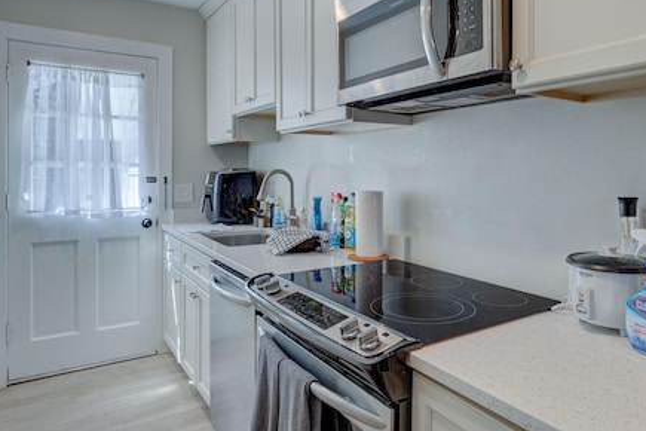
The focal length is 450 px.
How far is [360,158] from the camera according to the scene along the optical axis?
220 centimetres

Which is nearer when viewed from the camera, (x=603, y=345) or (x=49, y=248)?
(x=603, y=345)

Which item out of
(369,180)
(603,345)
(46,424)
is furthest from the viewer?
(46,424)

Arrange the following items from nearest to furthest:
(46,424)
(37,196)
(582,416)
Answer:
(582,416) < (46,424) < (37,196)

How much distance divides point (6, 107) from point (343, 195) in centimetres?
214

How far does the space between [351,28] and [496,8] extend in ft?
2.14

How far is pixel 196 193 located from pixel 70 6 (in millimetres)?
1438

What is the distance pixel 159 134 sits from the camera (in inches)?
130

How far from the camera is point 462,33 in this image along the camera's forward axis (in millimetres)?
1073

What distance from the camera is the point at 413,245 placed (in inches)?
73.6

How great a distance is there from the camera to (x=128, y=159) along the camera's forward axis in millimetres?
3220

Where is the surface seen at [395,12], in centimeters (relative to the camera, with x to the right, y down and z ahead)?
(22, -62, 131)

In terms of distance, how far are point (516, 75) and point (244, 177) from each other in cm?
240

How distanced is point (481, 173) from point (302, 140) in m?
1.44

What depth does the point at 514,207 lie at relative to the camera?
1.40 m

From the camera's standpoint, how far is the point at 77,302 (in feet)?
10.4

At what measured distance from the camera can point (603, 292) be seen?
38.7 inches

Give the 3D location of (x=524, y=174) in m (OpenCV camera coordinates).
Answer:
(0.64, -0.13, 1.36)

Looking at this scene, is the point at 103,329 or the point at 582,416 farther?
the point at 103,329

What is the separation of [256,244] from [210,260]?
360 millimetres

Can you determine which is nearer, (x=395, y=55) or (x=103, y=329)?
(x=395, y=55)

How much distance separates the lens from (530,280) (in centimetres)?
137

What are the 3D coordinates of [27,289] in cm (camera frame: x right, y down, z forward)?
(-178, 43, 305)
